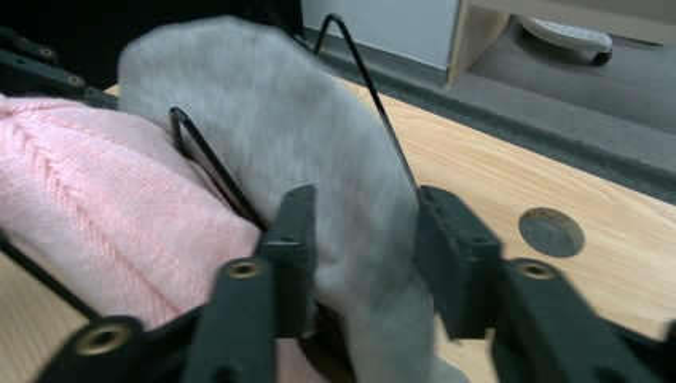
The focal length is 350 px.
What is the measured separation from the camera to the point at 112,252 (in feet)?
0.323

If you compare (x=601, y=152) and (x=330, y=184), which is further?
(x=601, y=152)

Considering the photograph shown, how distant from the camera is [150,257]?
0.337 feet

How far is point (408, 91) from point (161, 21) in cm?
102.9

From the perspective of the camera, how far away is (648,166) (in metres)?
1.067

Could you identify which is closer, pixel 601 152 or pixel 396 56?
pixel 601 152

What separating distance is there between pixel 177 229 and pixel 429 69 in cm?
146.8

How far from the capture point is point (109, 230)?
98 millimetres

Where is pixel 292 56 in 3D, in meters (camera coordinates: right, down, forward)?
(-0.018, -0.054, 0.140)

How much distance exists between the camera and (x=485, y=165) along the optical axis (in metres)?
0.336

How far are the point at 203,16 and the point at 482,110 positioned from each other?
123.2 cm

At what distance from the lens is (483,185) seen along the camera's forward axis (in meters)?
0.320

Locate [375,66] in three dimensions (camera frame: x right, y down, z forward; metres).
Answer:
(0.171, -0.559, 1.550)

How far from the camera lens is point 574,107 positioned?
4.158ft

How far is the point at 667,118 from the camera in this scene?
3.907ft

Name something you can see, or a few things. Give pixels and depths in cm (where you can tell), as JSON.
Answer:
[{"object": "grey hat", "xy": [351, 209], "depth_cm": 11.8}, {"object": "pink hat", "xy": [102, 192], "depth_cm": 10.0}, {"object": "rack wire", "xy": [372, 88]}]

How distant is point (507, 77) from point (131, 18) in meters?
1.486

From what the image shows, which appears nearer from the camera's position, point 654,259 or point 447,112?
point 654,259
